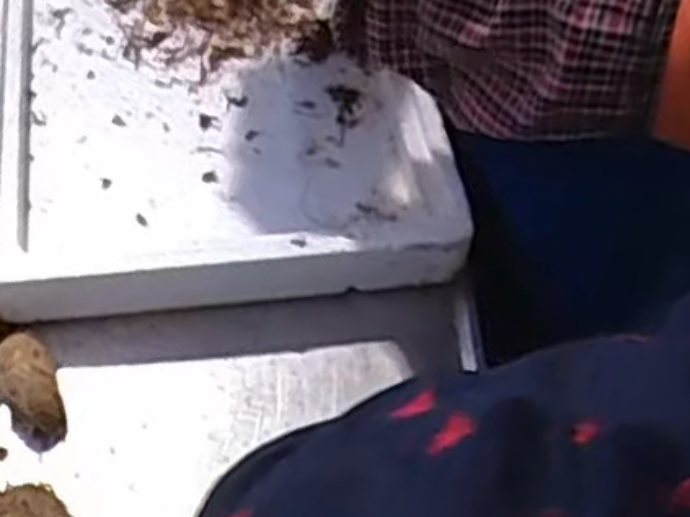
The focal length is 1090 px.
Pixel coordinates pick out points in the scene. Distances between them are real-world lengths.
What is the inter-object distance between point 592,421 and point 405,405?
0.063 m

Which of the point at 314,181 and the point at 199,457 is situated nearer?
the point at 199,457

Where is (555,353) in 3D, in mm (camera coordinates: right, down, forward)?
(76, 35, 421)

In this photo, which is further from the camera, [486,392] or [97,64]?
[97,64]

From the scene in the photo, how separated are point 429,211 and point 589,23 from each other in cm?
18.2

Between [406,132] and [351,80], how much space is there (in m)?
0.066

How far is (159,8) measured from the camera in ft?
2.632

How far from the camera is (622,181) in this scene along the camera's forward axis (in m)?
0.775

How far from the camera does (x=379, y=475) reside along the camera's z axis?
0.381 metres

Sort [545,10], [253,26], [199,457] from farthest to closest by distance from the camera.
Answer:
[253,26], [199,457], [545,10]

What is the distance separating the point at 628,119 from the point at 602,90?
0.023 metres

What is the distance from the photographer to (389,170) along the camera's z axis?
0.718 m

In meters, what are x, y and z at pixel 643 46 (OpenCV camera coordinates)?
(0.132, -0.096, 0.517)

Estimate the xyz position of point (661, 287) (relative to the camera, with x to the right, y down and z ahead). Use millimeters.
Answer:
(215, 20, 799)

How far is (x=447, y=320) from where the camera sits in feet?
2.196

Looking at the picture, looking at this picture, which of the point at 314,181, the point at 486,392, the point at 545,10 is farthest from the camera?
the point at 314,181

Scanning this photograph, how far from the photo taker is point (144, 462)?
0.597 m

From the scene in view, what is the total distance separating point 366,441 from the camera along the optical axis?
0.395 metres

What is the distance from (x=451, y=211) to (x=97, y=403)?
0.779 feet

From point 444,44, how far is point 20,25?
0.347m

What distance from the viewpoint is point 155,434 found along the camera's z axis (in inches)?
23.85

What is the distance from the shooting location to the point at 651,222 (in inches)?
30.94

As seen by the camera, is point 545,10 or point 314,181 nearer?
point 545,10
